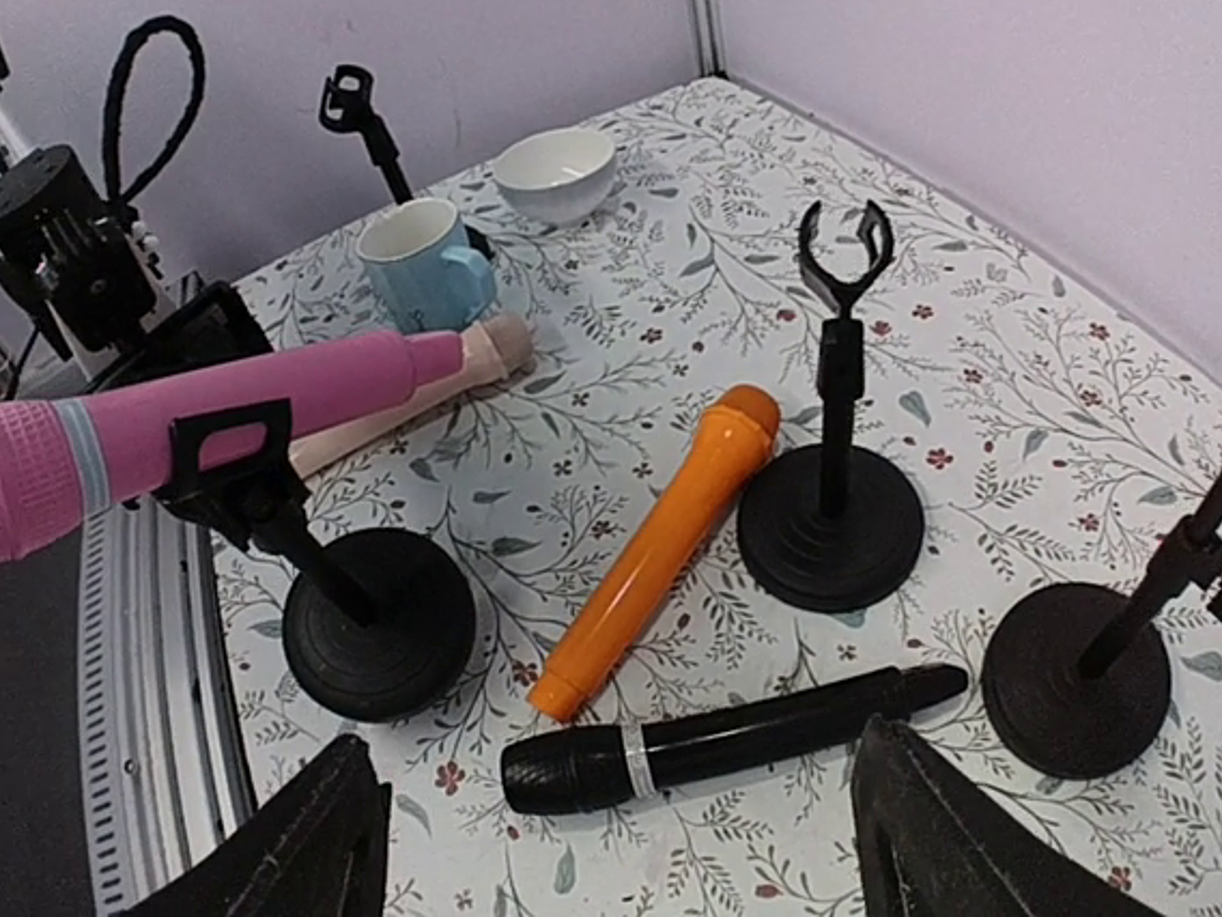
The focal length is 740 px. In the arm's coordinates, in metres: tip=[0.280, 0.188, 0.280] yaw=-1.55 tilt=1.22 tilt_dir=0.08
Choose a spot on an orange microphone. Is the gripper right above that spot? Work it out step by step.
Orange microphone: at (732, 444)
Where the gripper would land: (713, 905)
Error right in the picture ≈ 0.034 m
Error up in the picture ≈ 0.249 m
Picture right, in the arm's axes = (cos(yaw), sin(yaw)) = (cos(-1.55), sin(-1.55)) = (0.021, -1.000)
Picture up, in the arm's axes = (-sin(yaw), cos(yaw)) = (1.000, 0.021)
Move = error right × picture right + error up × picture up = 0.034 × (0.021, -1.000) + 0.249 × (1.000, 0.021) = (0.250, -0.029) m
New position = tip + move = (0.280, 0.188) + (0.250, -0.029) = (0.530, 0.159) m
Distance to move = √(0.250² + (-0.029)²) = 0.252 m
Lined up (within 0.02 m)? 0.252 ≥ 0.02, so no
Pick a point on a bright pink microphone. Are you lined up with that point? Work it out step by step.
Bright pink microphone: at (11, 474)
Where the gripper would land: (713, 905)
Error right in the picture ≈ -0.160 m
Error up in the picture ≈ 0.062 m
Picture right, in the arm's axes = (cos(yaw), sin(yaw)) = (cos(-1.55), sin(-1.55)) = (0.021, -1.000)
Picture up, in the arm's axes = (-sin(yaw), cos(yaw)) = (1.000, 0.021)
Move = error right × picture right + error up × picture up = -0.160 × (0.021, -1.000) + 0.062 × (1.000, 0.021) = (0.059, 0.161) m
New position = tip + move = (0.280, 0.188) + (0.059, 0.161) = (0.339, 0.349) m
Distance to move = √(0.059² + 0.161²) = 0.171 m
Lined up (within 0.02 m)? 0.171 ≥ 0.02, so no
